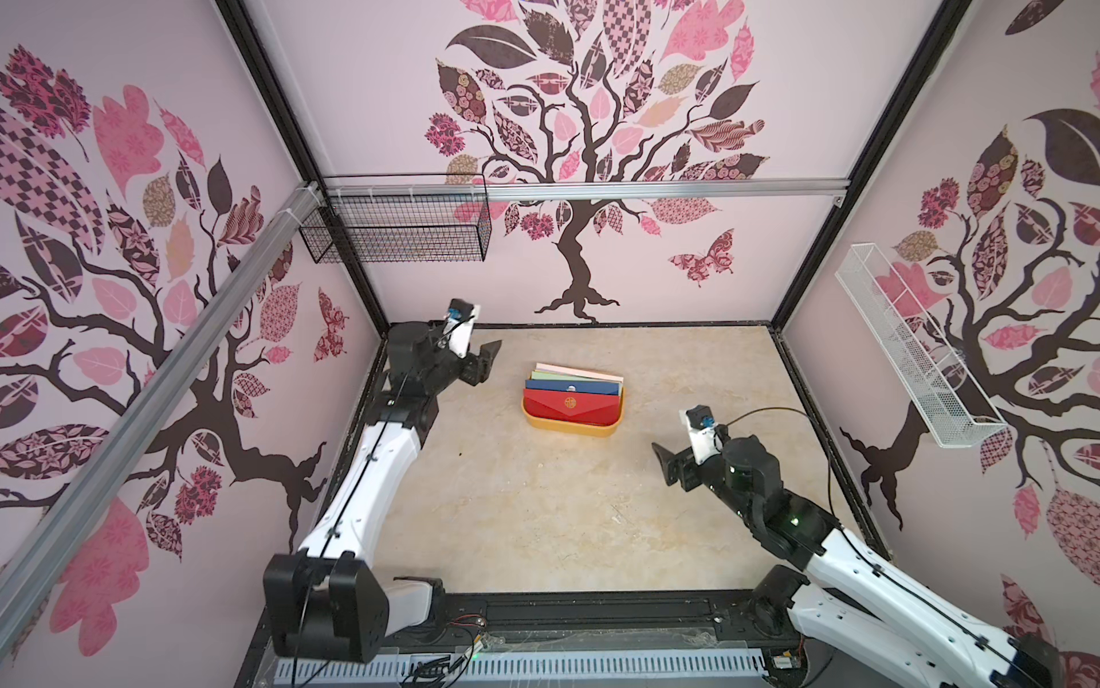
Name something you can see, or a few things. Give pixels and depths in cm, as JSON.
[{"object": "pink envelope", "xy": [560, 370], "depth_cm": 104.8}, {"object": "mint green envelope", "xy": [537, 375], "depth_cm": 102.6}, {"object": "red envelope", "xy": [560, 406], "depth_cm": 94.8}, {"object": "navy blue envelope", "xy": [591, 387], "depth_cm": 98.5}, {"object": "white wire basket", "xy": [936, 385], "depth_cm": 76.0}, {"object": "yellow plastic storage box", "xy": [543, 422], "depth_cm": 95.9}]
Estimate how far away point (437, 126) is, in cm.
87.7
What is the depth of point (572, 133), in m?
0.887
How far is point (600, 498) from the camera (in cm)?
90.4
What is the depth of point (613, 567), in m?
0.813
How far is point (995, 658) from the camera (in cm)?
41.7
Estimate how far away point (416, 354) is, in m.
0.583
